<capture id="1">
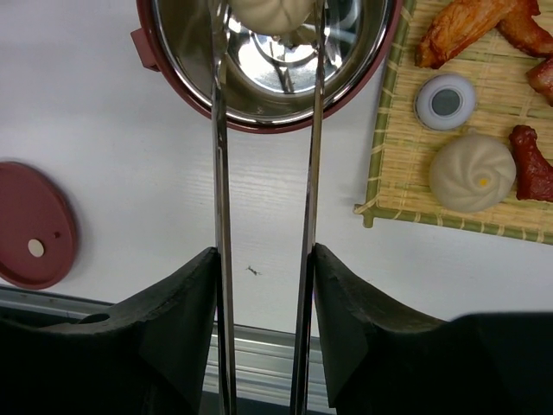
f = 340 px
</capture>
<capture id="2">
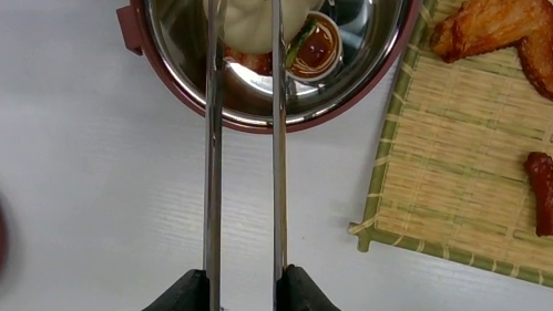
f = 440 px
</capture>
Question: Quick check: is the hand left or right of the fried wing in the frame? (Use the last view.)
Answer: Left

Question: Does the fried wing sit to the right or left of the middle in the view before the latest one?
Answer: Right

